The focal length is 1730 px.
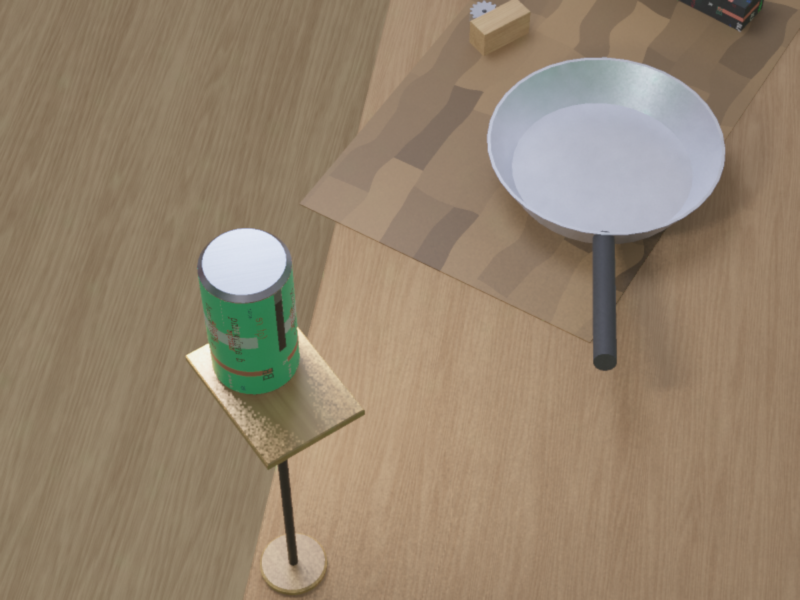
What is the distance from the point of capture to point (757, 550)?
60.25 inches

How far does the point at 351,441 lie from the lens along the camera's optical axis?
1.599 meters

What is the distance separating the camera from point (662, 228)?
5.594 ft

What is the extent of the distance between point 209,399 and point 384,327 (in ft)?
3.591

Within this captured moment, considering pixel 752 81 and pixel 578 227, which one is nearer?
pixel 578 227

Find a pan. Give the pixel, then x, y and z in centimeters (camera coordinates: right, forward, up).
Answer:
[605, 161], at (21.3, 179.5, 14.3)

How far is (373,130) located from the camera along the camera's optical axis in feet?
5.994

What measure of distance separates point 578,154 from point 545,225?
10.6 cm

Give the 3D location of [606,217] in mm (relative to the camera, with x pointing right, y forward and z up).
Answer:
(208, 1750, 83)

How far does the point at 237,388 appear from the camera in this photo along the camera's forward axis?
127.7 centimetres

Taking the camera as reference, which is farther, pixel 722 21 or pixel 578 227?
pixel 722 21

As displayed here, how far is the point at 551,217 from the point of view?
5.742ft

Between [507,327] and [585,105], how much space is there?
301mm

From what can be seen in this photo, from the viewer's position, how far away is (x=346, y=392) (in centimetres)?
128.6

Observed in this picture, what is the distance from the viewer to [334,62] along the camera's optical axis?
3164 millimetres

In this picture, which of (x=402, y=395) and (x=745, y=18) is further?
(x=745, y=18)

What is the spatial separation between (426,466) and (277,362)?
361 millimetres

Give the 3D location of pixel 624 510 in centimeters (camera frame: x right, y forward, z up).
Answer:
(20.1, 155.5, -18.9)
